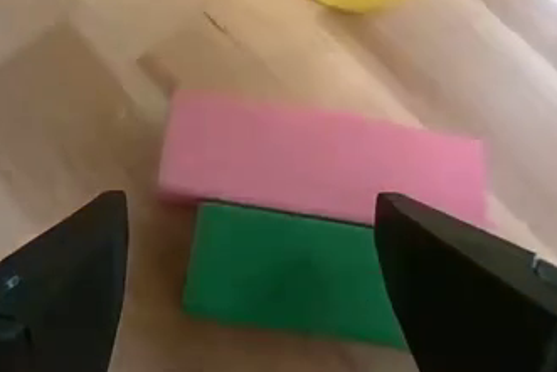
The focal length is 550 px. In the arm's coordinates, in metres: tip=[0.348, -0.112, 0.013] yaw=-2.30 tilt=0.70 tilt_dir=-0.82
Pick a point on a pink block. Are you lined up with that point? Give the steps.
Pink block: pixel (283, 159)
Spot straight below the gripper: (261, 217)
Gap right in the image ≈ 0.006 m
Gap up in the image ≈ 0.013 m
Image right, in the arm's axes = (cos(yaw), sin(yaw)) = (cos(-2.30), sin(-2.30)) = (-0.666, -0.746)
Image up, in the arm's axes = (-sin(yaw), cos(yaw)) = (0.746, -0.666)
Move = gap right * image right + gap up * image up = 0.006 * (-0.666, -0.746) + 0.013 * (0.746, -0.666) = (0.006, -0.013) m
Target = tip + move = (0.348, -0.112) + (0.006, -0.013) = (0.354, -0.125) m
Distance to move = sqrt(0.006^2 + (-0.013)^2) = 0.014 m
Lined up (within 0.02 m)? 0.014 < 0.02, so yes
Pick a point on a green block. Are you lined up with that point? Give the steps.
Green block: pixel (283, 268)
Spot straight below the gripper: (261, 217)
Gap right in the image ≈ 0.005 m
Gap up in the image ≈ -0.010 m
Image right, in the arm's axes = (cos(yaw), sin(yaw)) = (cos(-2.30), sin(-2.30)) = (-0.666, -0.746)
Image up, in the arm's axes = (-sin(yaw), cos(yaw)) = (0.746, -0.666)
Move = gap right * image right + gap up * image up = 0.005 * (-0.666, -0.746) + (-0.010) * (0.746, -0.666) = (-0.011, 0.003) m
Target = tip + move = (0.348, -0.112) + (-0.011, 0.003) = (0.337, -0.109) m
Distance to move = sqrt((-0.011)^2 + 0.003^2) = 0.011 m
Lined up (within 0.02 m)? 0.011 < 0.02, so yes
